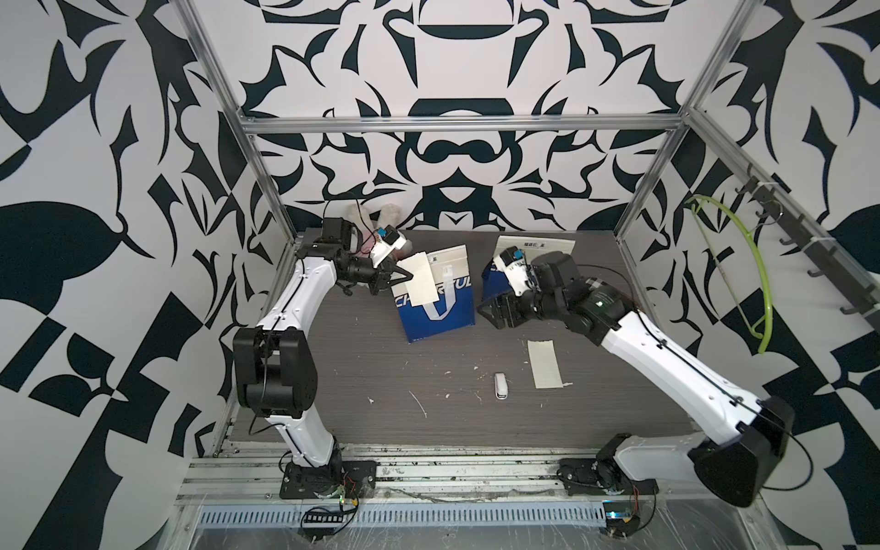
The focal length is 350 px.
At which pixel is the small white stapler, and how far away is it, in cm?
(502, 391), 84.7 cm
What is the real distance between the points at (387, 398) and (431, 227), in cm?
62.6
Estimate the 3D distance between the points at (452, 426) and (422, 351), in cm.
20.7
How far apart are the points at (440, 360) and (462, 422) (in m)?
0.164
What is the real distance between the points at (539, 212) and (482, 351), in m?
0.558
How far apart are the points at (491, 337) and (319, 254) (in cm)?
54.0
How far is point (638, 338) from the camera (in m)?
0.485
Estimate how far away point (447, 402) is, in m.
0.864
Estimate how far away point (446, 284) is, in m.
0.860
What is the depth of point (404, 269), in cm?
80.9
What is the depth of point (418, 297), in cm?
84.1
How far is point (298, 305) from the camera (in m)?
0.526
